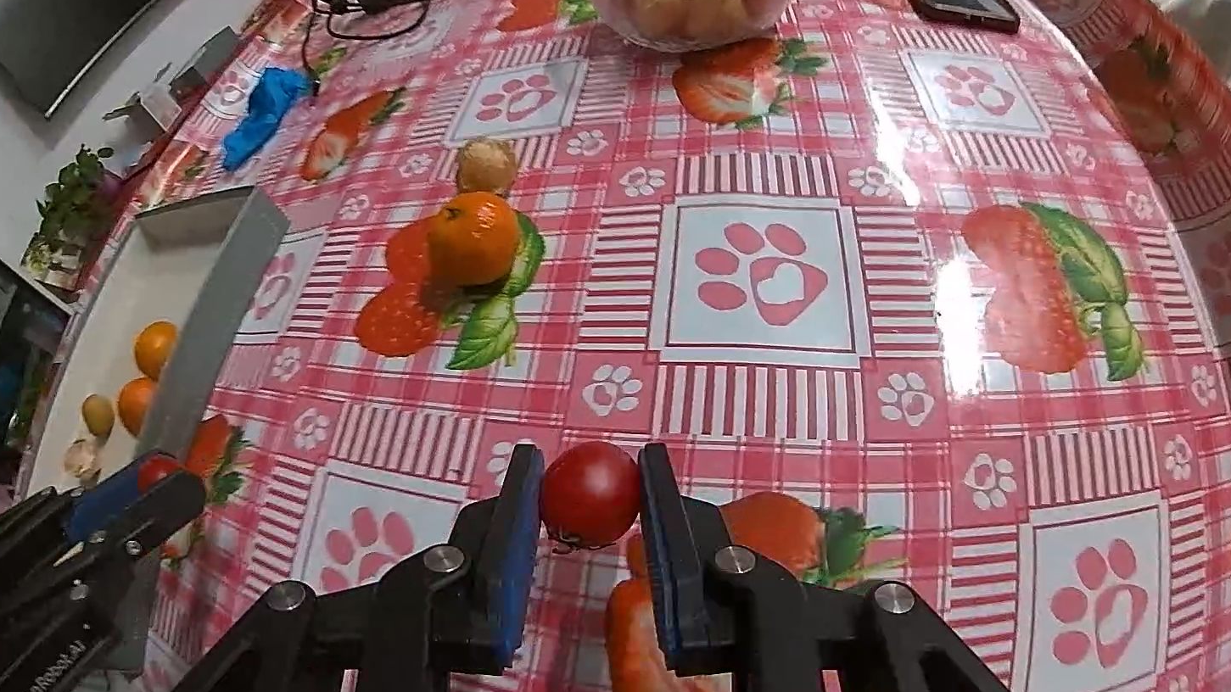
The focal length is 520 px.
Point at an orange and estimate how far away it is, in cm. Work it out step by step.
Location: (474, 233)
Edges: (468, 192), (479, 285)
Apparent size = sqrt((479 - 468)^2 + (285 - 192)^2) = 94 px
True size: about 3.6 cm
Depth = focal length * true size / apparent size = 520 * 3.6 / 94 = 19.9 cm
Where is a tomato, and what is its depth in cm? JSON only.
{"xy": [592, 486], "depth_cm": 10.2}
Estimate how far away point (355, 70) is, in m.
0.363
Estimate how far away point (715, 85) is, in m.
0.237
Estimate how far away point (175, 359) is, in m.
0.201
